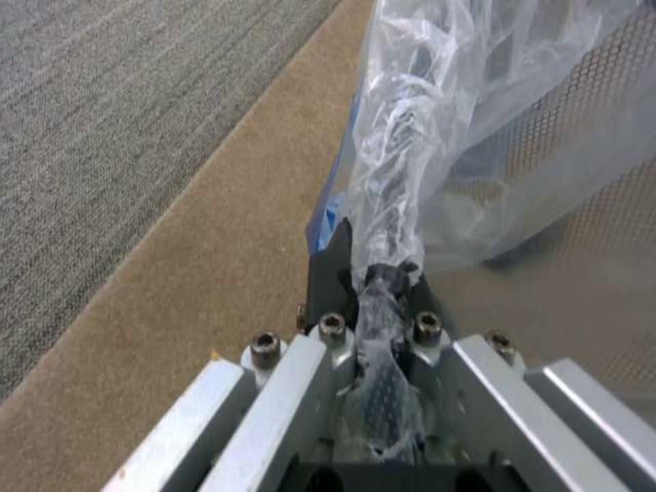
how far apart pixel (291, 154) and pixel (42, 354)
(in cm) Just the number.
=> 35.3
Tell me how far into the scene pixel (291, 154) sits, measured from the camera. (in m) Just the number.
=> 0.517
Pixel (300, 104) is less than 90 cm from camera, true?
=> Yes
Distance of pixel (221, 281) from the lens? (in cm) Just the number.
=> 40.4
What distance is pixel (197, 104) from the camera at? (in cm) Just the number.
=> 52.1
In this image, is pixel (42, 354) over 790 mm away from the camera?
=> No
